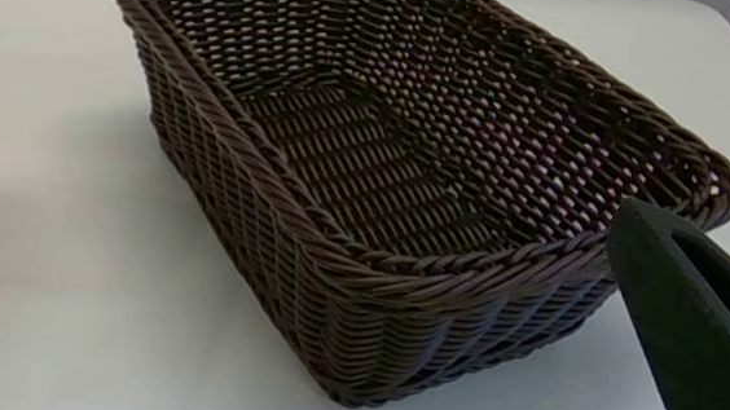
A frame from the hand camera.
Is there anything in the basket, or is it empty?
It's empty
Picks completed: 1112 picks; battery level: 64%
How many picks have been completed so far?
1112 picks
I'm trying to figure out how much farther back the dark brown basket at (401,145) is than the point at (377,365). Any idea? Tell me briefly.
The dark brown basket at (401,145) is 18.0 cm farther back.
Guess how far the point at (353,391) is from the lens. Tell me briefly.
Somewhere near 31.9 cm.
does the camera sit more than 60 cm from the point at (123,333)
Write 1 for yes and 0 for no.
0
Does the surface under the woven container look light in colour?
Yes, it does
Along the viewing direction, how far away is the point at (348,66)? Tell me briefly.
Estimated at 52.7 cm.
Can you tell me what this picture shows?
A dark brown woven basket sits on a pale surface, with part of a black gripper finger at the right edge.
